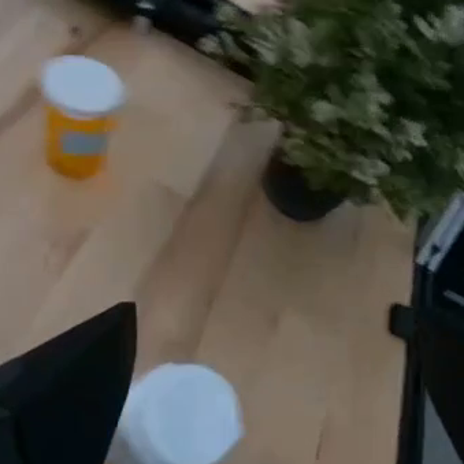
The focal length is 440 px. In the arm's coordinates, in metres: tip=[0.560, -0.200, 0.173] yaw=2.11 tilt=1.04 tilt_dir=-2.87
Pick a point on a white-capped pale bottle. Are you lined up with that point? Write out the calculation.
White-capped pale bottle: at (173, 424)
Spot straight below the gripper: (180, 415)
Error right in the picture ≈ -0.002 m
Error up in the picture ≈ -0.003 m
Picture right, in the arm's axes = (cos(yaw), sin(yaw)) = (cos(2.11), sin(2.11)) = (-0.513, 0.858)
Picture up, in the arm's axes = (-sin(yaw), cos(yaw)) = (-0.858, -0.513)
Move = error right × picture right + error up × picture up = -0.002 × (-0.513, 0.858) + (-0.003) × (-0.858, -0.513) = (0.004, 0.000) m
Target = tip + move = (0.560, -0.200) + (0.004, 0.000) = (0.564, -0.200) m
Length of the move = √(0.004² + 0.000²) = 0.004 m
Lined up (within 0.02 m)? 0.004 < 0.02, so yes
